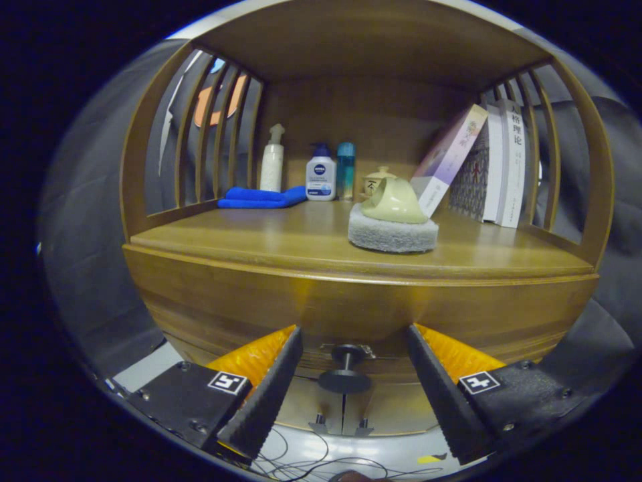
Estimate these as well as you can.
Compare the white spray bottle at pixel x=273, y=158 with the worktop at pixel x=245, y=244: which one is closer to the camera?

Should be the worktop.

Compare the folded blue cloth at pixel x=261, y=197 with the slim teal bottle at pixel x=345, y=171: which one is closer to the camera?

Should be the folded blue cloth.

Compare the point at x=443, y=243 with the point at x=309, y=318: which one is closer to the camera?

Should be the point at x=309, y=318.

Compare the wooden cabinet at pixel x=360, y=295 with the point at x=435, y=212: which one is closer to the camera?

Should be the wooden cabinet at pixel x=360, y=295.

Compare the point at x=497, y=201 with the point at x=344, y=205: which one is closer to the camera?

Should be the point at x=497, y=201.

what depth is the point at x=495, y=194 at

Somewhere near 24.6 cm.

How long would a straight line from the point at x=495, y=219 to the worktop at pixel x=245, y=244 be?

Looks like 35.1 cm.

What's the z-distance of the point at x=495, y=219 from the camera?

Around 25.8 cm.

